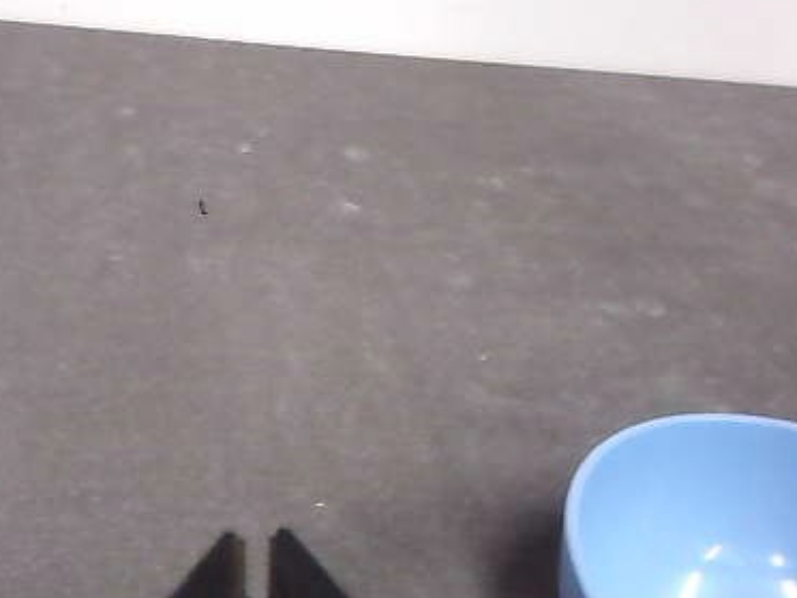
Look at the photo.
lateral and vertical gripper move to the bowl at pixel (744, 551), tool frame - 14 cm right, 9 cm down.
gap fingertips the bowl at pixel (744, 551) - 21 cm.
